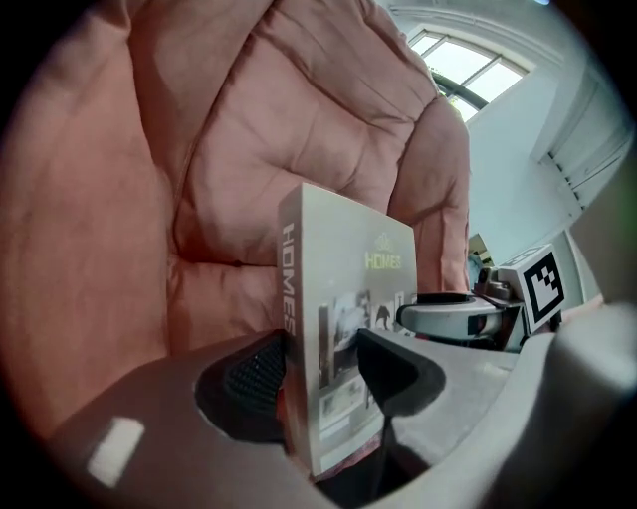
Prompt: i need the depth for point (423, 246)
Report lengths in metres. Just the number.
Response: 0.280

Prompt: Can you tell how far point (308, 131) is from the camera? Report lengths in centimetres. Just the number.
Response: 17.4

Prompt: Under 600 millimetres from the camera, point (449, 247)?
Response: yes

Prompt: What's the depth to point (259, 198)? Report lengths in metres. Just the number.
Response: 0.175

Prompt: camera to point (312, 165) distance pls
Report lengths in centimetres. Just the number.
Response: 20.8

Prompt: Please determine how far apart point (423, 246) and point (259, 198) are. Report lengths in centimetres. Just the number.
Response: 31.7

